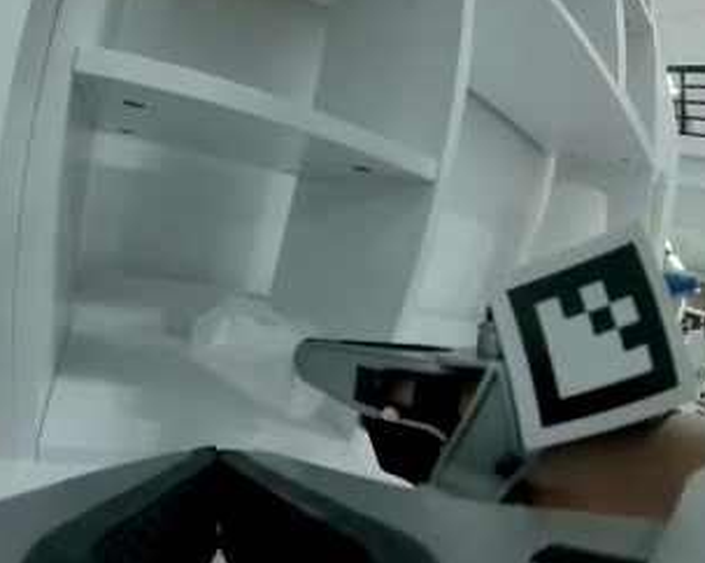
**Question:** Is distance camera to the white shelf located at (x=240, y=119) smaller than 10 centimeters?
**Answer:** No

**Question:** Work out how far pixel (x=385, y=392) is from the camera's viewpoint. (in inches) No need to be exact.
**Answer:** Roughly 7 inches

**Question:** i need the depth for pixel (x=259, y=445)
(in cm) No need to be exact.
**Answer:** Roughly 28 centimeters

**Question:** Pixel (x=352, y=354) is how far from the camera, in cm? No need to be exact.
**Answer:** Roughly 19 centimeters

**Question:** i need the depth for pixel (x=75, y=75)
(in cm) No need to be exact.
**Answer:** Roughly 12 centimeters

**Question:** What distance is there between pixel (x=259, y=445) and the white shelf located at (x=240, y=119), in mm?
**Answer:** Roughly 253 millimeters

